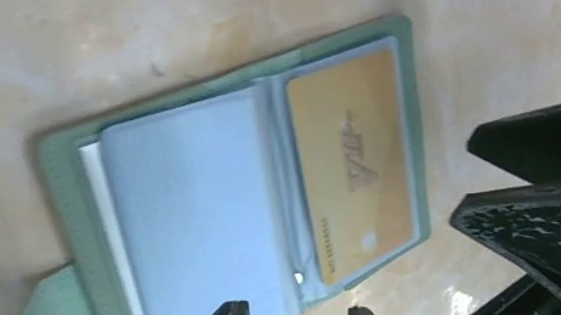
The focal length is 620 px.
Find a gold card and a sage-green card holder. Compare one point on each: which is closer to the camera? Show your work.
Gold card: at (344, 102), depth ≈ 24.0 cm
Sage-green card holder: at (239, 188), depth ≈ 21.8 cm
Compare the depths: 21.8 < 24.0
Closer: sage-green card holder
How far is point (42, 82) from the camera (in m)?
0.175
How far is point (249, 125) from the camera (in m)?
0.214
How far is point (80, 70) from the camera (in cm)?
18.2
